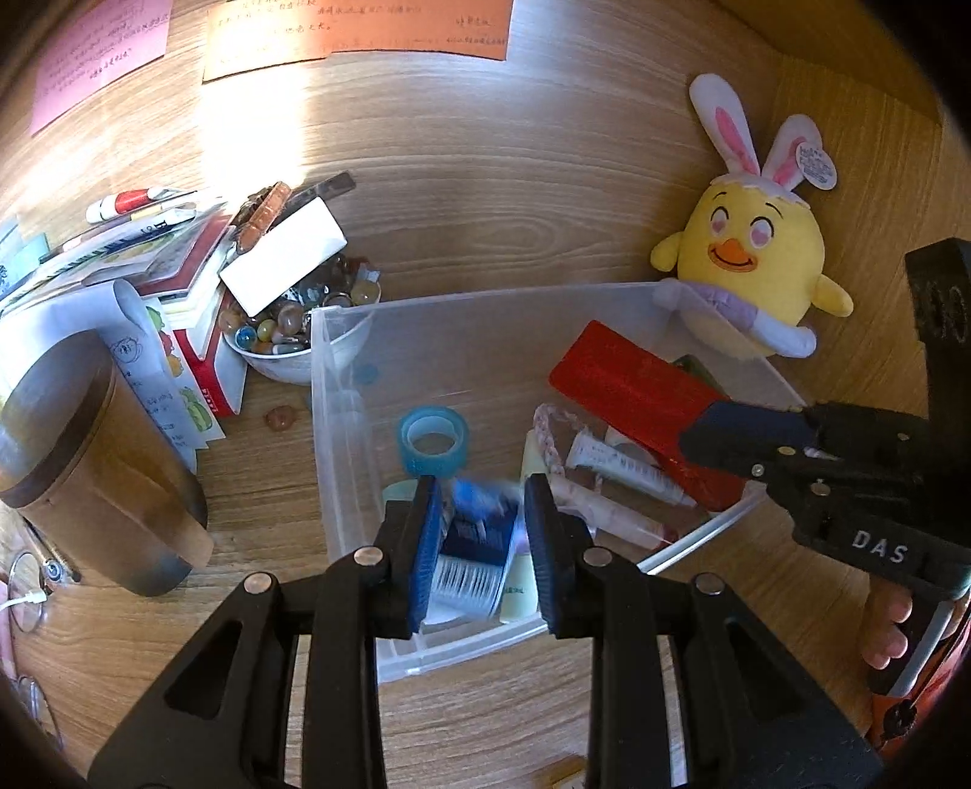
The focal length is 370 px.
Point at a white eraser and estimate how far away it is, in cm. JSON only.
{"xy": [308, 237], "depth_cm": 17.5}
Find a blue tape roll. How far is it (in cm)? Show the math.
Pixel: (429, 420)
Edge pixels: (398, 440), (466, 443)
Apparent size = √((466 - 398)² + (443 - 440)²) = 68 px
Physical size ≈ 3.6 cm
Distance = focal length · physical size / apparent size = 370 · 3.6 / 68 = 19.6 cm
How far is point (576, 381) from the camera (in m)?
0.190
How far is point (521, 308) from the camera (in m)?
0.211
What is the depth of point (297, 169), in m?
0.198
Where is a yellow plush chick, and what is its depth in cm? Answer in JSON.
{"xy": [750, 250], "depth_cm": 23.7}
